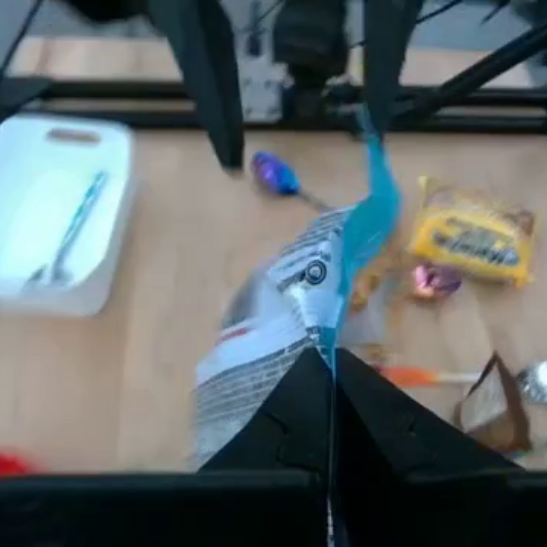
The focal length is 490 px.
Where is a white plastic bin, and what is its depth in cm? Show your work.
Location: (49, 152)
Opposite edges: (12, 309), (60, 117)
Size in pixels = √((60 − 12)² + (309 − 117)²) = 198 px
Actual size ≈ 21.1 cm
Depth = focal length × actual size / size in pixels = 490 × 21.1 / 198 = 52.2 cm
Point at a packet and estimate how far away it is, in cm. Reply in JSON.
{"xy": [286, 313], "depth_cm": 11.6}
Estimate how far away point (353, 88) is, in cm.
66.4
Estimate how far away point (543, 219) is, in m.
0.607
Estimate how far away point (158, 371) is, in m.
0.477
